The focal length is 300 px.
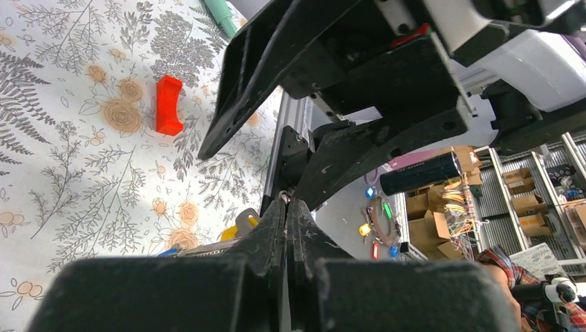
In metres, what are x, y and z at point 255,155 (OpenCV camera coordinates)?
(-0.067, -0.023, 0.512)

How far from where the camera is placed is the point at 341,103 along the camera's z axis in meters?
0.214

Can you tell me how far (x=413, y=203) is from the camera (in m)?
3.211

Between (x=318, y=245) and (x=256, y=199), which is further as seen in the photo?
(x=256, y=199)

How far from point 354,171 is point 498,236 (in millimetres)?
3997

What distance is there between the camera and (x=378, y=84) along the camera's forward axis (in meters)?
0.175

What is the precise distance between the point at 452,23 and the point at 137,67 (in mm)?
383

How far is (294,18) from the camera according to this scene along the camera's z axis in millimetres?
135

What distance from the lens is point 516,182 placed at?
3452 millimetres

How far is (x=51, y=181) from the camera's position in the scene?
282 mm

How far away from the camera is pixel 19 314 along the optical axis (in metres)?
0.239

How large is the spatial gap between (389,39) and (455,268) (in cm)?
15.7

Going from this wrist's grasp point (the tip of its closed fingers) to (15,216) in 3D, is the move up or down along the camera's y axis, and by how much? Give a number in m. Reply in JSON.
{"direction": "down", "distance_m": 0.023}

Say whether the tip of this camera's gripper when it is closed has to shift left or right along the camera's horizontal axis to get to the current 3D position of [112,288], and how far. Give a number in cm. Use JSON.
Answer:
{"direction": "left", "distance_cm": 1.7}

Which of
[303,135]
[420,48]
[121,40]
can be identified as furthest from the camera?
[303,135]

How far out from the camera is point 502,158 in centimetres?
366.8

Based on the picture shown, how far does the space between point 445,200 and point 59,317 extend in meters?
3.480

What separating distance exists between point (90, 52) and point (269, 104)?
0.309 m

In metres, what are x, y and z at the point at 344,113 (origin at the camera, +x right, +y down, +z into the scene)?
(0.037, -0.041, 0.218)

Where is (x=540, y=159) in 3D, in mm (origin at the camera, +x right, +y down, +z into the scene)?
(2804, -111, 3352)

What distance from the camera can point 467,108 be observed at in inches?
6.55

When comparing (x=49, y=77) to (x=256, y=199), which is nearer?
(x=49, y=77)

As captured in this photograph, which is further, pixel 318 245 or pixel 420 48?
pixel 420 48

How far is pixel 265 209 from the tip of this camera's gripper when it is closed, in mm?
347

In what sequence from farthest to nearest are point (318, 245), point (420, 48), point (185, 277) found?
point (420, 48), point (318, 245), point (185, 277)

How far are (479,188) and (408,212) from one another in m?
1.240

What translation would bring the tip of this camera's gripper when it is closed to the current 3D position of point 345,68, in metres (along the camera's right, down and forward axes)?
(0.032, -0.079, 0.028)
